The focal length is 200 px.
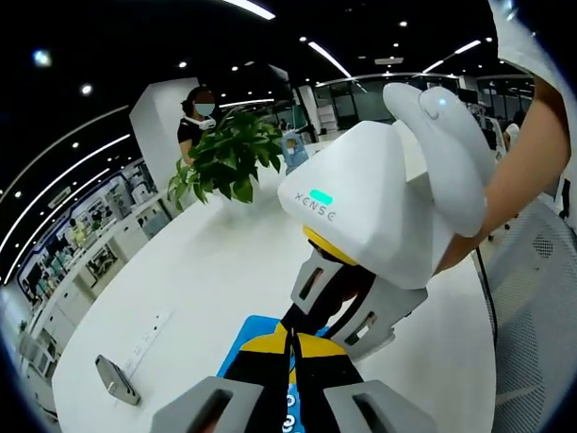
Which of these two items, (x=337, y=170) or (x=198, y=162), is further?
(x=198, y=162)

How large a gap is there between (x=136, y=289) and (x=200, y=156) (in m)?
0.468

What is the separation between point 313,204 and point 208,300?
1.242 ft

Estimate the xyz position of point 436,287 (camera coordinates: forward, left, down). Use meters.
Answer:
(0.225, -0.226, 0.102)

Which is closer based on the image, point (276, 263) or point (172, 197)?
point (276, 263)

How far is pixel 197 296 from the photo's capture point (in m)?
0.373

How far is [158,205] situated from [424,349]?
3918mm

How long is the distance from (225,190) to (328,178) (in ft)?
1.712

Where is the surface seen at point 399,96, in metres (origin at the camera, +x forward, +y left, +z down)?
(0.052, -0.037, -0.042)

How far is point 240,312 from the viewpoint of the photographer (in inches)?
12.11

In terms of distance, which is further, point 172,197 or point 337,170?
point 172,197

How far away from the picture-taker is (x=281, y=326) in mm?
140

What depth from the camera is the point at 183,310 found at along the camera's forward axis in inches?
13.50

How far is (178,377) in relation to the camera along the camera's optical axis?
20.3cm

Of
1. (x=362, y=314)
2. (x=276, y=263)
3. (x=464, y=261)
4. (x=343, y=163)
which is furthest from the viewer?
(x=276, y=263)

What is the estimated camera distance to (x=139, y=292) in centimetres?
44.5

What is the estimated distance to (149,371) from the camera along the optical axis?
0.698 feet

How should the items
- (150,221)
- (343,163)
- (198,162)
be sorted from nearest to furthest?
(343,163) → (198,162) → (150,221)

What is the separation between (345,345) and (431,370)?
0.160 metres

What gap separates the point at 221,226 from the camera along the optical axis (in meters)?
0.651

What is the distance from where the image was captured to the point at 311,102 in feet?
17.699

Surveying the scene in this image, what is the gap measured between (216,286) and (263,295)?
0.410ft

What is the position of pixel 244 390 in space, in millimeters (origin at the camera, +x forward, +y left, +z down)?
(45, 15, 55)
